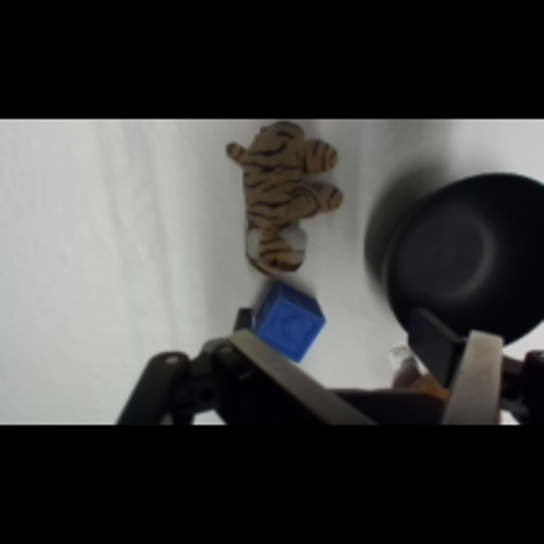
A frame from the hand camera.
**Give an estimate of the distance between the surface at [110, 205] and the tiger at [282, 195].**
approx. 18.6 cm

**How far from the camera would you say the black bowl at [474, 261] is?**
approx. 32.7 cm

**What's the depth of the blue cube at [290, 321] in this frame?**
approx. 28.8 cm

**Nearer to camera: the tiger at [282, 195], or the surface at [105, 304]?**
the tiger at [282, 195]

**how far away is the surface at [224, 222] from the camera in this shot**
approx. 31.2 cm

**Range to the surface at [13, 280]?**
approx. 32.3 cm

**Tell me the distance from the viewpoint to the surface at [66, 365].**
approx. 35.3 cm

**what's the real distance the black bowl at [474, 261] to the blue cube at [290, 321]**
approx. 22.0 cm

